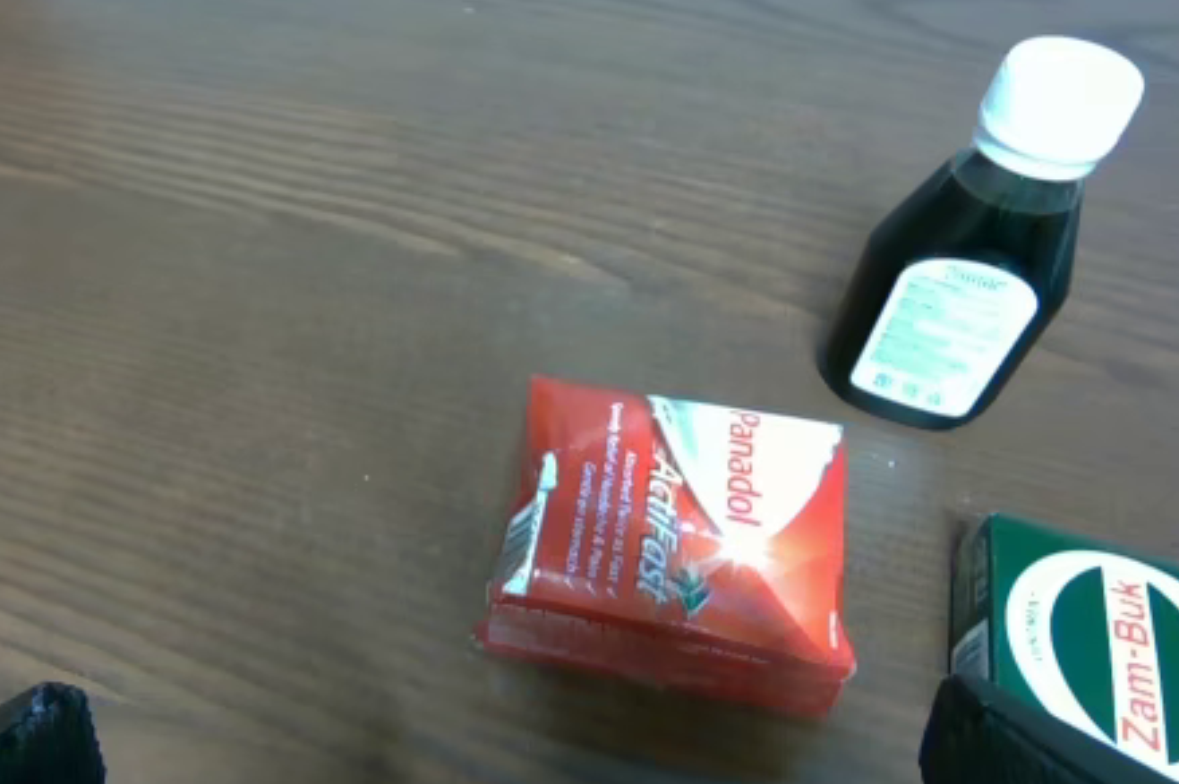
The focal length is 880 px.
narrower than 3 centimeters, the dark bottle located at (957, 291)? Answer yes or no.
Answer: No
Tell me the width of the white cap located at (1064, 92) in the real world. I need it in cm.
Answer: About 3.1 centimeters across.
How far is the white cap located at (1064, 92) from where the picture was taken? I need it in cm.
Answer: Around 19.6 centimeters.
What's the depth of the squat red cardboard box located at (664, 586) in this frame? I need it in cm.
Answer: Looks like 20.0 centimeters.
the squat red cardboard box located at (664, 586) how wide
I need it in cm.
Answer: 7.9 centimeters
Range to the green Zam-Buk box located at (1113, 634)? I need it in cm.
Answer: I'd say 20.0 centimeters.
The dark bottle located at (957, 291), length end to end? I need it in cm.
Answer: Around 11.2 centimeters, longest side.
